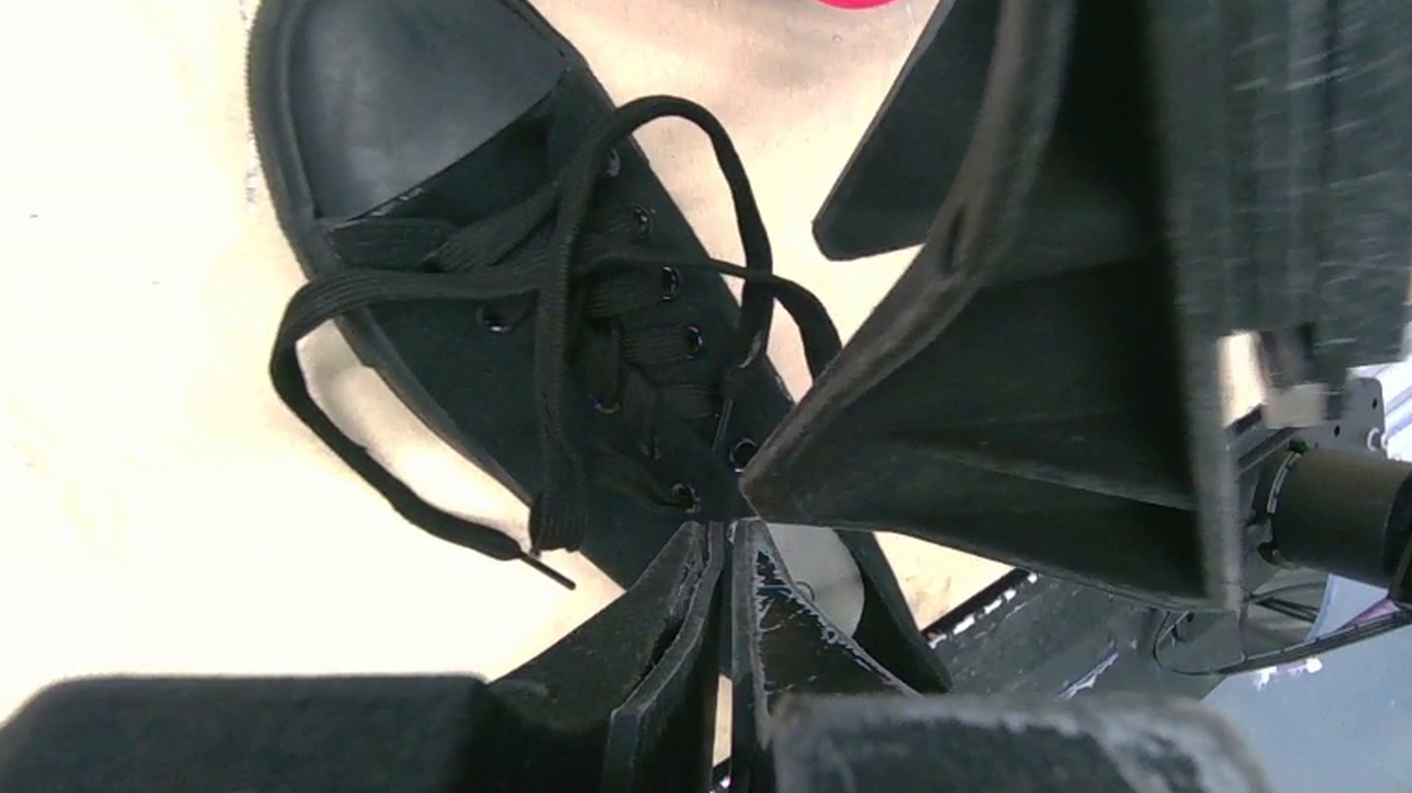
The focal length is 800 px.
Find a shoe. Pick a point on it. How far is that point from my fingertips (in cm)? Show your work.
Where the fingertips would meet: pixel (728, 538), depth ≈ 14.8 cm
Shoe: pixel (519, 288), depth ≈ 18.5 cm
Forward = object depth - fingertip depth = 18.5 - 14.8 = 3.7 cm
Right of the fingertips ≈ -5.1 cm
Down from the fingertips ≈ -5.1 cm
Distance = √(forward² + right² + down²) = √(3.7² + (-5.1)² + (-5.1)²) = 8.1 cm
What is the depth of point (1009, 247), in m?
0.079
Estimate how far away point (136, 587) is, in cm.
19.4
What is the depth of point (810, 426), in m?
0.123
